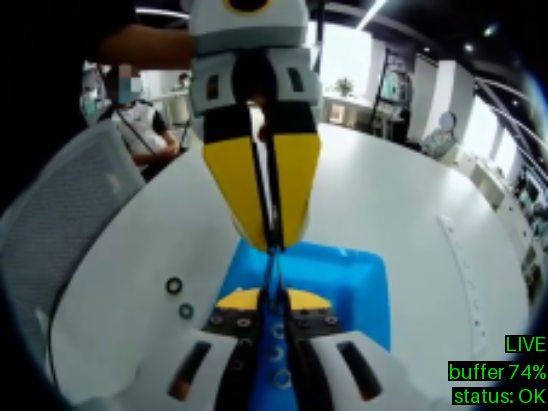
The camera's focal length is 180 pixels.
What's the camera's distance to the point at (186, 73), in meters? 2.709 meters
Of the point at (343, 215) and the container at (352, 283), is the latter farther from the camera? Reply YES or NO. NO
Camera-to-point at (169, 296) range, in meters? 0.142 meters
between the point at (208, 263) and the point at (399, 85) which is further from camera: the point at (399, 85)
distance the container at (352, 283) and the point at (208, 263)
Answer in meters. 0.148 meters
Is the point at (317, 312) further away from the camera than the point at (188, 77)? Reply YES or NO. NO
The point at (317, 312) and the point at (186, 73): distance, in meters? 4.394 meters
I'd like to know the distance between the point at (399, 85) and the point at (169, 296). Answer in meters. 2.083 meters
